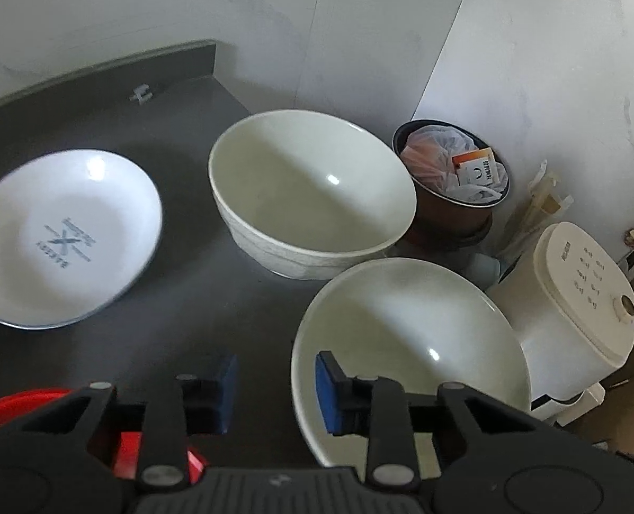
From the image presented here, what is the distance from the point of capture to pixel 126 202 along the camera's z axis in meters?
0.295

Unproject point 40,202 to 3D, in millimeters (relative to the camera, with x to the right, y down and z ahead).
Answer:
(-239, -50, 280)

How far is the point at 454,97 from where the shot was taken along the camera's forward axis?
31.28 inches

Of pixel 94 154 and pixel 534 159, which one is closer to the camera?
pixel 94 154

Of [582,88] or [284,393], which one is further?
[582,88]

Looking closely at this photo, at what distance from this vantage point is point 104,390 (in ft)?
0.272

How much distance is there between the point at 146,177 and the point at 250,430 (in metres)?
0.207

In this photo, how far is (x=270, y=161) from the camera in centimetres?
32.6

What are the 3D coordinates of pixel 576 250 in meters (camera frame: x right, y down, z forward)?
(0.348, -0.011, 0.443)

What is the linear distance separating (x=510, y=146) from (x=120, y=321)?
0.787 m

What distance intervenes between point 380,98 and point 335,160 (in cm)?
51.1

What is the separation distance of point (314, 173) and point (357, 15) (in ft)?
1.263

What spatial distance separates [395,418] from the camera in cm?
8.0

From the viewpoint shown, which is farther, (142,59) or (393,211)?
(142,59)

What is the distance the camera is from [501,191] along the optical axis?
639 millimetres

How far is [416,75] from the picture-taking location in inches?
30.88

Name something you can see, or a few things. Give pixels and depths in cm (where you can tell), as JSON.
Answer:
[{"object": "round white plate", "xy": [60, 236], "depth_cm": 27.2}, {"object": "dark counter", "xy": [187, 314], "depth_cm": 27.0}, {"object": "red plate", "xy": [12, 411]}, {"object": "white appliance", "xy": [578, 304], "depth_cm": 37.9}]

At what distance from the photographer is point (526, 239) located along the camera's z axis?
66.4 cm
